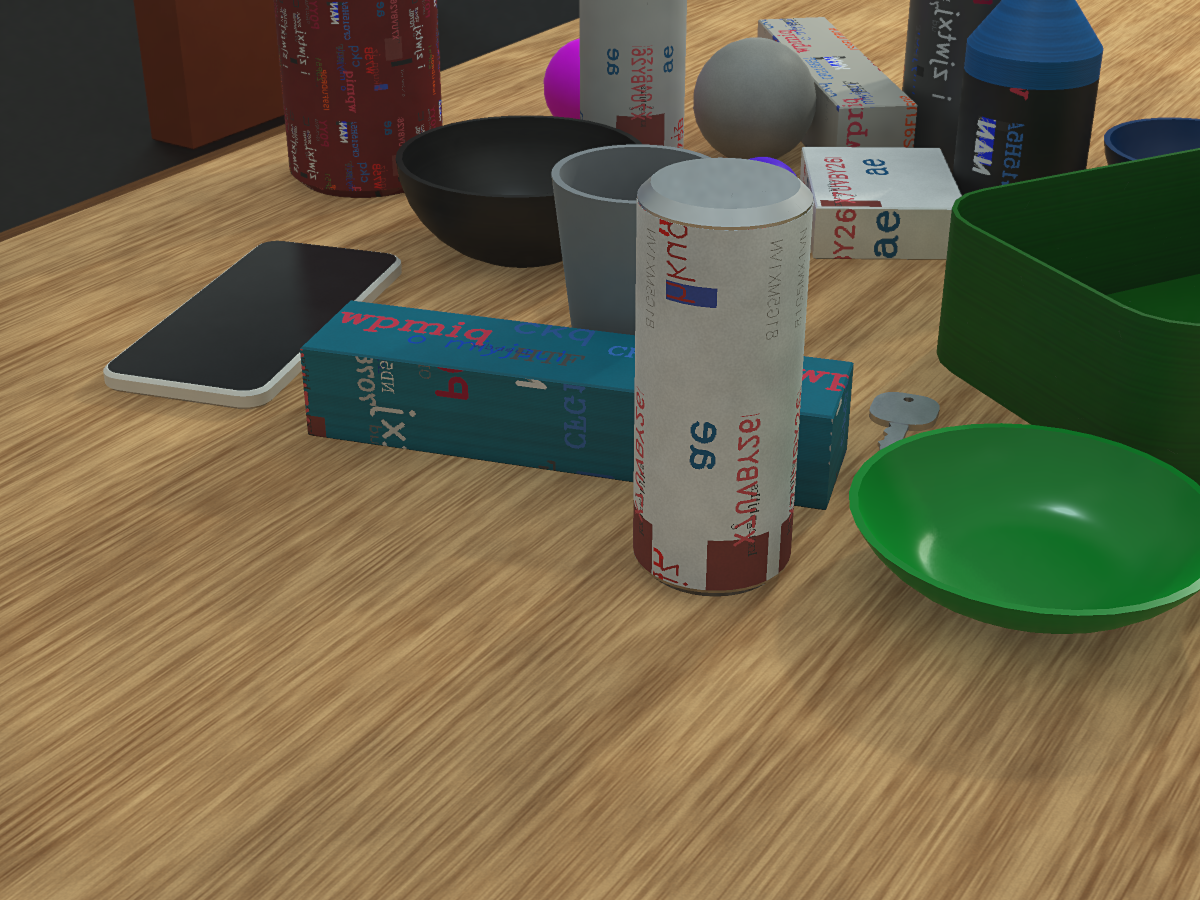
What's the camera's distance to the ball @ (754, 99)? 0.878 metres.
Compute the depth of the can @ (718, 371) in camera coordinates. 0.504 metres.
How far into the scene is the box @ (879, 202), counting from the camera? 0.793 metres.
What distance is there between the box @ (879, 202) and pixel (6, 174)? 2.403 metres.
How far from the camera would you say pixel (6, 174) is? 2.873 metres.
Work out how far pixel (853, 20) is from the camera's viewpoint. 1.190 metres.
